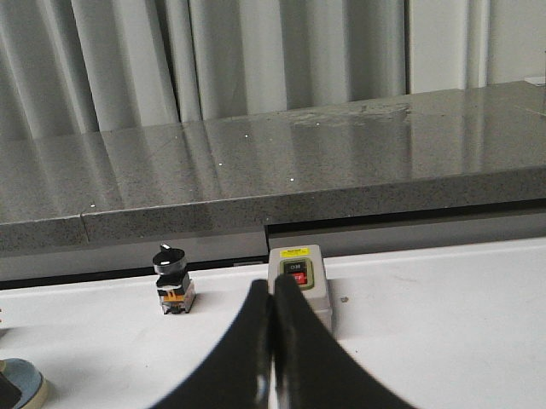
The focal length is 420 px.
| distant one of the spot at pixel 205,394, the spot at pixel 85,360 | spot at pixel 85,360 |
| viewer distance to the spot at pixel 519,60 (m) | 1.024 |
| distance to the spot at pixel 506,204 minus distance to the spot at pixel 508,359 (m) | 0.160 |
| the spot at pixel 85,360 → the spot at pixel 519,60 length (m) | 1.103 |
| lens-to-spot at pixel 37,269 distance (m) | 0.562 |
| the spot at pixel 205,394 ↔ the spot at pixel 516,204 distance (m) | 0.543 |
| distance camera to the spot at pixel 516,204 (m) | 0.511 |
